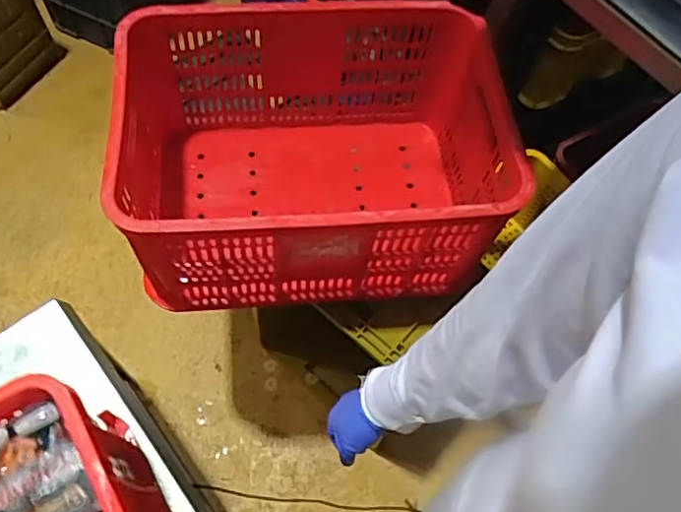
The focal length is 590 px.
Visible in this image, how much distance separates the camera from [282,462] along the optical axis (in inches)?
51.52

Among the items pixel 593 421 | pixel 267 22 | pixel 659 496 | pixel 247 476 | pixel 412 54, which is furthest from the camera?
pixel 247 476

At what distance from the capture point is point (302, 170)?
1004 millimetres

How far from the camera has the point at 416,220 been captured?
2.294 feet

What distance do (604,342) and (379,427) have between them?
38.6cm

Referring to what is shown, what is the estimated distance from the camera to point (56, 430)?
25.71 inches

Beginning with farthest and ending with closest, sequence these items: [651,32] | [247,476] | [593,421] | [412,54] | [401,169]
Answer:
1. [247,476]
2. [401,169]
3. [412,54]
4. [651,32]
5. [593,421]

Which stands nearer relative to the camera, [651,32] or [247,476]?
[651,32]

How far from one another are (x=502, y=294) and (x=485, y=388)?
8.4cm

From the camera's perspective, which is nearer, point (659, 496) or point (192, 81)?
point (659, 496)

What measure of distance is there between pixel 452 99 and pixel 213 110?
42.4 cm

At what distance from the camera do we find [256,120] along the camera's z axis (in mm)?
1055

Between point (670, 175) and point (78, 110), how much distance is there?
1775mm

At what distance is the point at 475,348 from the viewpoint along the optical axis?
451 mm

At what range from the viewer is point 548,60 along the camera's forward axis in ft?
4.723

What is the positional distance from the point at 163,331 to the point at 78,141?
674mm

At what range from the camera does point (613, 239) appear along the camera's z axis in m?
0.303

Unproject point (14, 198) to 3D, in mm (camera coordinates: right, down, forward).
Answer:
(-873, -154, 1537)

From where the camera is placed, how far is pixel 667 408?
20.0 centimetres

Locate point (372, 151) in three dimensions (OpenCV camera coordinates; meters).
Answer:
(0.056, -0.186, 1.042)

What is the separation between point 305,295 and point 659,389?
716 mm

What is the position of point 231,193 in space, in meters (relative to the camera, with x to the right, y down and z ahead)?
(-0.180, -0.103, 0.961)

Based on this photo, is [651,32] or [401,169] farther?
[401,169]
